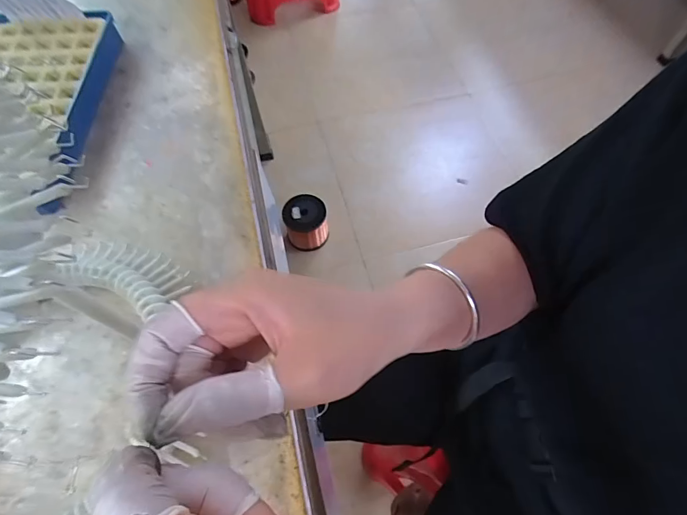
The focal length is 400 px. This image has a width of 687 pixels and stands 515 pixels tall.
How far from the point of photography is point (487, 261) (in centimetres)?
29.3

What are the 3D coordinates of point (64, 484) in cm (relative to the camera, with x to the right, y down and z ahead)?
(-19.4, 15.8, 28.3)

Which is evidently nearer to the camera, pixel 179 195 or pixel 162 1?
pixel 179 195

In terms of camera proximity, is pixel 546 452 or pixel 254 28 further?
pixel 254 28

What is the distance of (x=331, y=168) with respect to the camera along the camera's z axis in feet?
4.497

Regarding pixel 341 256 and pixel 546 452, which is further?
pixel 341 256

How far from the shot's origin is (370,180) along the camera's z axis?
1.334 metres

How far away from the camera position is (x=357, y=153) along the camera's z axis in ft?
4.382

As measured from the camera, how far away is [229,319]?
0.163m

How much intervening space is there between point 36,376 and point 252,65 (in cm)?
188.9

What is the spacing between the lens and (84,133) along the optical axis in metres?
0.449

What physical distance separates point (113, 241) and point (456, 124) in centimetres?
133.1

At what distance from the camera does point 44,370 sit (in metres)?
0.324

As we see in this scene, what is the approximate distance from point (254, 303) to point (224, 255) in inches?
8.31

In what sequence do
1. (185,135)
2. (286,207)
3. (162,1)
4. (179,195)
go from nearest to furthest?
(179,195) → (185,135) → (162,1) → (286,207)

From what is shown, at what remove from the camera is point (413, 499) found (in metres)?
0.737

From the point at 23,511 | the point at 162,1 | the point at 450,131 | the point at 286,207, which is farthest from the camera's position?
the point at 450,131

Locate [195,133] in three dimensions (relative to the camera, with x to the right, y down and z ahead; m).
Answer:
(-0.162, -0.137, 0.442)

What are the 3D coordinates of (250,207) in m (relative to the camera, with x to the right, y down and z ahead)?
(-0.090, -0.049, 0.390)

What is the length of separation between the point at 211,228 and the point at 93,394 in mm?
163

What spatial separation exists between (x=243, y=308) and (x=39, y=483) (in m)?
0.253

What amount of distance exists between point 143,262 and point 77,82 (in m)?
0.266

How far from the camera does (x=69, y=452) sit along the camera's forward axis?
11.57 inches
